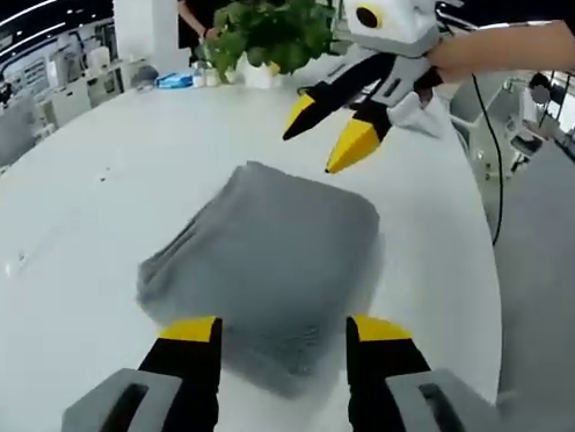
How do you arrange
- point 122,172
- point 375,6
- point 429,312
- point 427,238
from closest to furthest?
point 375,6, point 429,312, point 427,238, point 122,172

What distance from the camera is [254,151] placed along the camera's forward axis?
1.254 feet

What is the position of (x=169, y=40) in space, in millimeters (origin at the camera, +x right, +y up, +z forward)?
(-1485, 2153, 2206)

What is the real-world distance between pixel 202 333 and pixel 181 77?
2.873 feet

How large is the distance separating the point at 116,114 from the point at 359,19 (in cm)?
72.2

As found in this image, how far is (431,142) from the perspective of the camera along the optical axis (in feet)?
1.502

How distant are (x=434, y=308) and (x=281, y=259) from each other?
0.156 m

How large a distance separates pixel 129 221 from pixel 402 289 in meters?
0.322

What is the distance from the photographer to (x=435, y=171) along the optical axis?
1.222 ft

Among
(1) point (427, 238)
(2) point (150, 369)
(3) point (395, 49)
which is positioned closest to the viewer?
(2) point (150, 369)

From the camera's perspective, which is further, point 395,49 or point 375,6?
point 395,49

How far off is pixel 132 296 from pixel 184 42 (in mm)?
1657

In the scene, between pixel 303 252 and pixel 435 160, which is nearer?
pixel 303 252

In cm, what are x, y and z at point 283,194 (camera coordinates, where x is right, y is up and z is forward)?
(-0.4, 2.1, 24.7)

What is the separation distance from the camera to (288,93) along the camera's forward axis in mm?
627

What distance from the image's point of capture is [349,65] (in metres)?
0.204

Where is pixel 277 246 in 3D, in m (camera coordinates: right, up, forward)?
(-0.008, -0.026, 0.208)

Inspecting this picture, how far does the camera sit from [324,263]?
20.3 cm

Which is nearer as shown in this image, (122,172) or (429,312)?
(429,312)

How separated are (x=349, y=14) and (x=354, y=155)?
0.137 meters

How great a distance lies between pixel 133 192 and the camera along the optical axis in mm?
303

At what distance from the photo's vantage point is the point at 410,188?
1.083 feet

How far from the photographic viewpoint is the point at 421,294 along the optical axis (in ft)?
0.681
